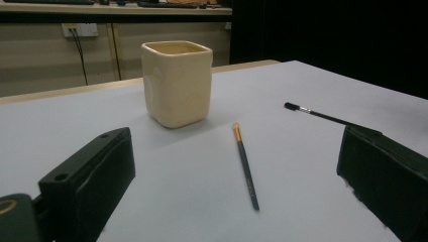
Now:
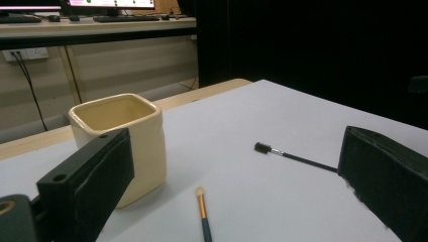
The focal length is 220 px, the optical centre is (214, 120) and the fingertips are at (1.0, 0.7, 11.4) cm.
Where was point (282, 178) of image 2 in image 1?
[307, 127]
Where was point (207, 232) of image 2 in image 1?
[242, 150]
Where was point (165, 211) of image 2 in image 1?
[206, 135]
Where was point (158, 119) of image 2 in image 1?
[209, 56]
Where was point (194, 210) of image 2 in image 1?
[230, 137]
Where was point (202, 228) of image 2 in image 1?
[237, 147]
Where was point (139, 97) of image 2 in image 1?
[193, 44]
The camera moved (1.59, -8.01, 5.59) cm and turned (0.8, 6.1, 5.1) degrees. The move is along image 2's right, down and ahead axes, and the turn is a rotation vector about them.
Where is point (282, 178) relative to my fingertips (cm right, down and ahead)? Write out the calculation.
Same point in image 1: (307, 127)
Lens distortion: small
Without the rotation = (307, 127) rotated by (-0.8, -6.1, -5.1) degrees = (281, 123)
Shift in y = 123 − 178 = -55 px
Pixels from centre = 123 − 120 = 3 px
Depth = (focal length × move down − pixels from centre × move ahead) ÷ shift = (220 × (-8.01) − 3 × 5.59) ÷ (-55) = (-1762.2 − 16.77) ÷ (-55) = -1778.97 ÷ (-55) = 32.3 cm
Right of the camera = (x − centre x) × depth ÷ focal length = (282 − 214) × 32.3 ÷ 220 = 10.0 cm
Down from the camera = (y − centre y) × depth ÷ focal length = (178 − 120) × 32.3 ÷ 220 = 8.5 cm
Offset = (right, down, depth) − fingertips = (10.0, 8.5, 32.3) − (1.0, 0.7, 11.4) = (9.0, 7.8, 20.9) cm
Between the fingers? no
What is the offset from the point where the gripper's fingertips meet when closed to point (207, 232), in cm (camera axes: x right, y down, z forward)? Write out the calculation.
Same point in image 1: (242, 150)
Lens distortion: small
Without the rotation = (242, 150) rotated by (-0.8, -6.1, -5.1) degrees = (221, 151)
Shift in y = 151 − 232 = -81 px
Pixels from centre = 151 − 120 = 31 px
Depth = (focal length × move down − pixels from centre × move ahead) ÷ shift = (220 × (-8.01) − 31 × 5.59) ÷ (-81) = (-1762.2 − 173.29) ÷ (-81) = -1935.49 ÷ (-81) = 23.9 cm
Right of the camera = (x − centre x) × depth ÷ focal length = (207 − 214) × 23.9 ÷ 220 = -0.8 cm
Down from the camera = (y − centre y) × depth ÷ focal length = (232 − 120) × 23.9 ÷ 220 = 12.2 cm
Offset = (right, down, depth) − fingertips = (-0.8, 12.2, 23.9) − (1.0, 0.7, 11.4) = (-1.8, 11.5, 12.5) cm
Between the fingers? no
